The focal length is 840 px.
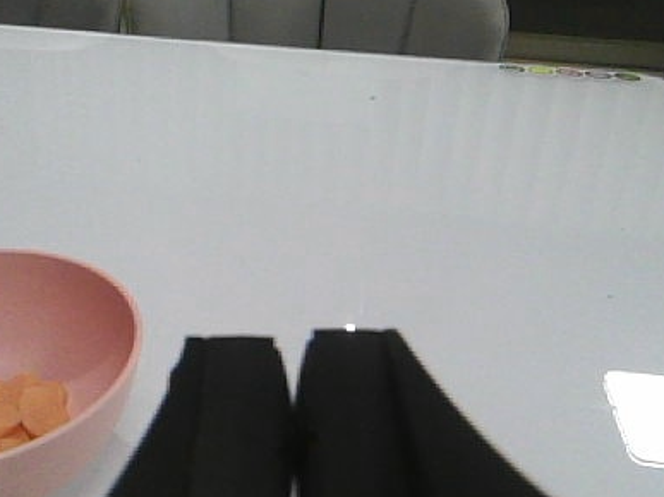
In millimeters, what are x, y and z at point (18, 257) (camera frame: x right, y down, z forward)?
(-142, 4, 376)

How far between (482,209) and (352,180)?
0.092 meters

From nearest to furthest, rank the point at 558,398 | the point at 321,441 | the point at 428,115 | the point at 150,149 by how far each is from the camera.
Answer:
the point at 321,441 → the point at 558,398 → the point at 150,149 → the point at 428,115

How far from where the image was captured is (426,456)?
8.9cm

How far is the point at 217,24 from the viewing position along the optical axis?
1.098 meters

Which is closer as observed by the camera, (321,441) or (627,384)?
(321,441)

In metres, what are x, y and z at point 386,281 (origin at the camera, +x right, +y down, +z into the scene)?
(0.031, 0.019, 0.491)

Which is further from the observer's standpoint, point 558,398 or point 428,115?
point 428,115

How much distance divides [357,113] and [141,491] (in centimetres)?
64.4

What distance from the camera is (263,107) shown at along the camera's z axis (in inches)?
27.86

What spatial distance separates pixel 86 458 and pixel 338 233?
257mm

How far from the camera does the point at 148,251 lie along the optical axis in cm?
49.7

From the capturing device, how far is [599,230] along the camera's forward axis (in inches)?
22.28

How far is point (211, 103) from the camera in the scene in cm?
70.7

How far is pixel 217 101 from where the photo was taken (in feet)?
2.335

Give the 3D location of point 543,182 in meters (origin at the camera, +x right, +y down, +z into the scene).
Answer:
(0.152, -0.049, 0.624)

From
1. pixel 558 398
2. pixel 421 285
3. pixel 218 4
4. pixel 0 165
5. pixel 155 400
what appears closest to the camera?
pixel 155 400

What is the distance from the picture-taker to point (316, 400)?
10.6 centimetres

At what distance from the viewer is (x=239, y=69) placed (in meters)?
0.790

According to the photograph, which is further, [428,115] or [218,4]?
[218,4]

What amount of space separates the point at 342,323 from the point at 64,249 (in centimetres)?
17.1

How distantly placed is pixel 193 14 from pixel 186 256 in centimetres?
66.0

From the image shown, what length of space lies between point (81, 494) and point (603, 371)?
25.5 cm
